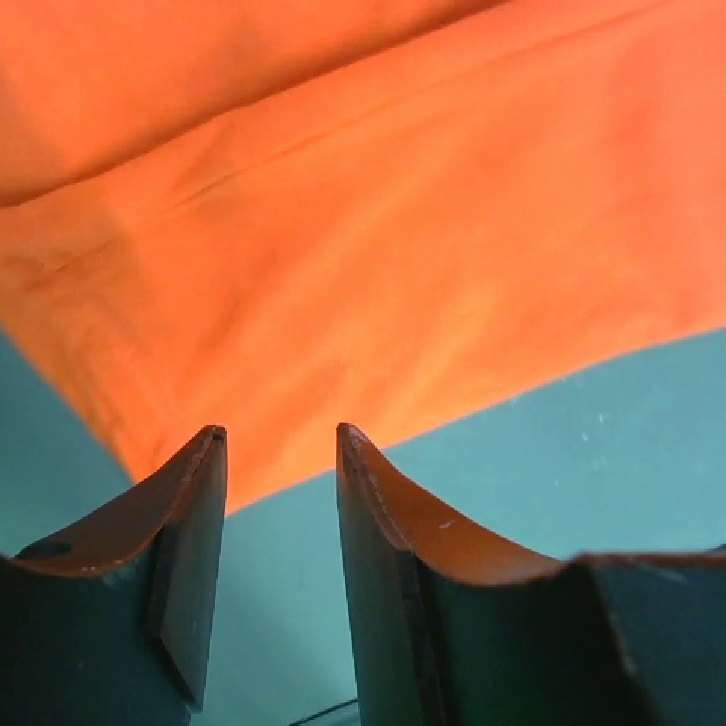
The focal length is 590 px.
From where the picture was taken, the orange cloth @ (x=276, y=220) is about 15.7 cm away.
